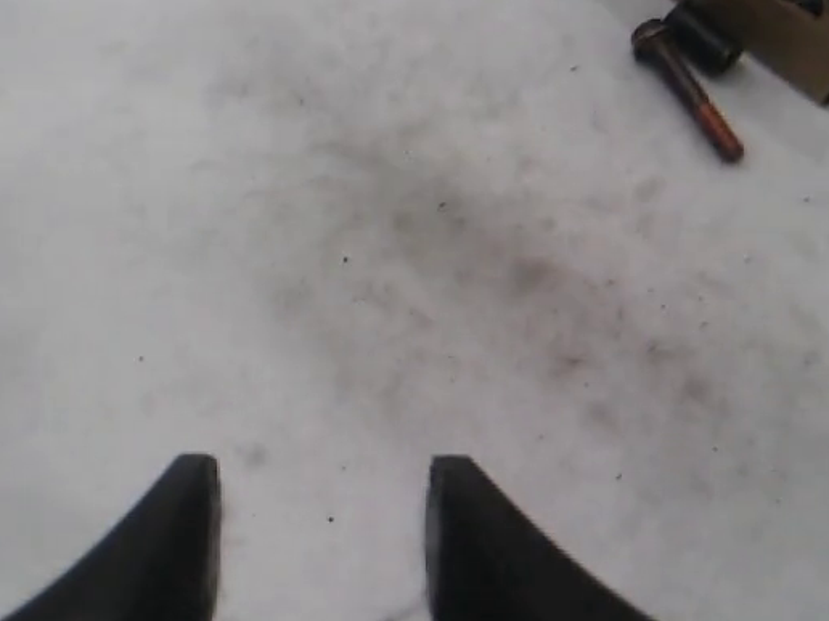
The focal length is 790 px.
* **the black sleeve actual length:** 0.038 m
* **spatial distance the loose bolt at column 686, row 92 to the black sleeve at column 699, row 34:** 0.029 m
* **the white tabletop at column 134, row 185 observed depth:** 0.368 m
